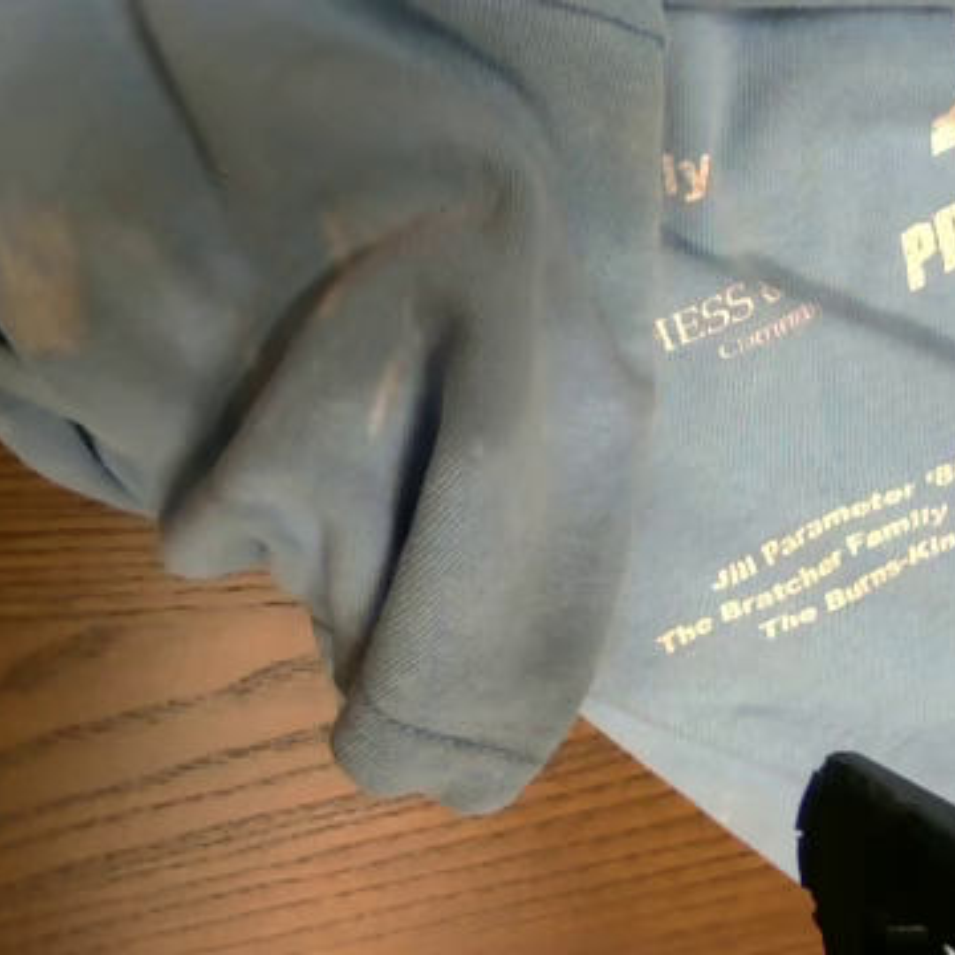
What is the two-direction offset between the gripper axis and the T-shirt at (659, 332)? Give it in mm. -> Move 46 mm right and 29 mm up.
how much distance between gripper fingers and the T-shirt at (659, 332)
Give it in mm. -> 93 mm, roughly.
